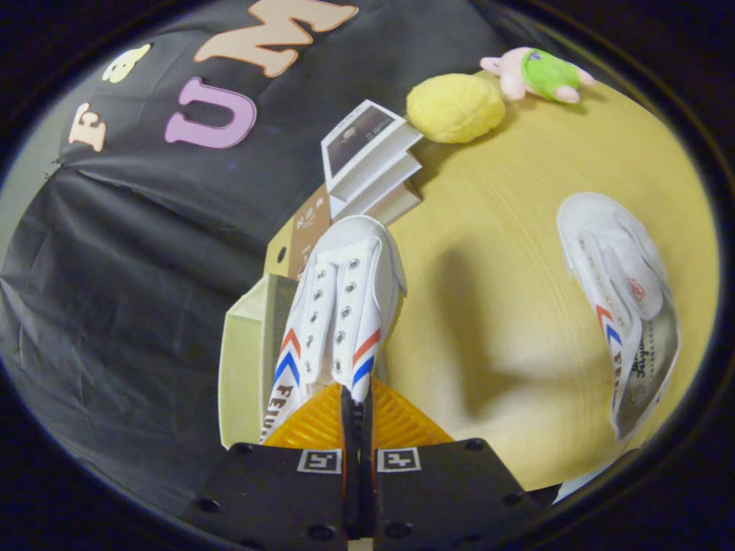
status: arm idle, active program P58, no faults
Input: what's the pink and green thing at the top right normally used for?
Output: It looks like a soft plush toy, normally used for play or cuddling.
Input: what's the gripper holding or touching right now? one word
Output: Shoe
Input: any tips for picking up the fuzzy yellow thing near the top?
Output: Squeeze gently, it looks soft.
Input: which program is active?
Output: The active program is P58.
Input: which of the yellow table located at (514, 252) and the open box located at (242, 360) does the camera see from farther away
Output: open box
